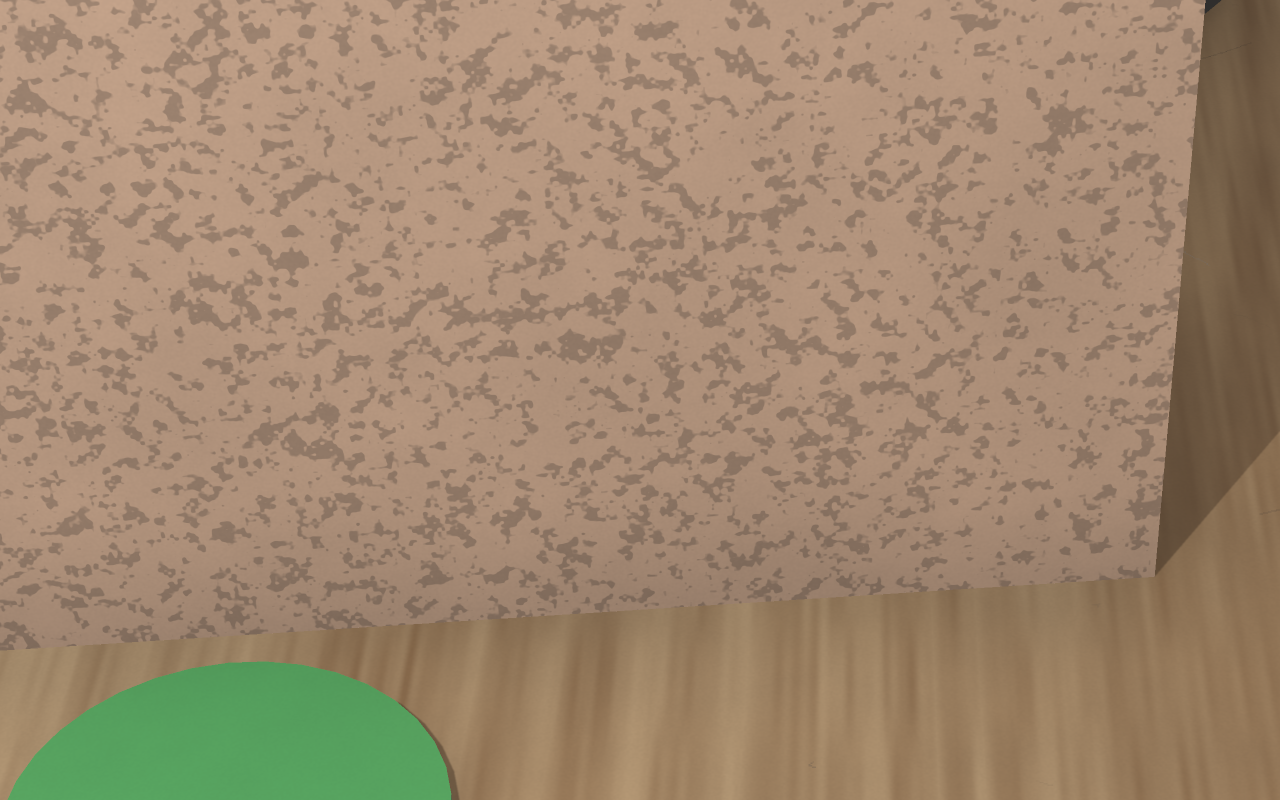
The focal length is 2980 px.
the surface at (1152,567) further than 30 cm from cam
A. No B. Yes
Answer: B. Yes
Please estimate how far the surface at (846,521) lies from the surface at (294,274).
A. 24.6 cm B. 82.6 cm C. 45.1 cm D. 13.4 cm
Answer: D. 13.4 cm
i need the depth for the surface at (113,217)
A. 59.1 cm B. 28.1 cm
Answer: A. 59.1 cm
Report the point-to-point distance between the surface at (1152,567) and the surface at (1151,95).
A. 17.3 cm B. 12.3 cm C. 6.3 cm D. 8.8 cm
Answer: B. 12.3 cm
How far away does the surface at (846,521) sit from the point where this was shot?
A. 64.8 cm B. 116.1 cm
Answer: A. 64.8 cm
What depth would a depth sensor at the camera report for the surface at (11,195)?
A. 27.5 cm B. 58.6 cm C. 124.8 cm D. 265.7 cm
Answer: B. 58.6 cm
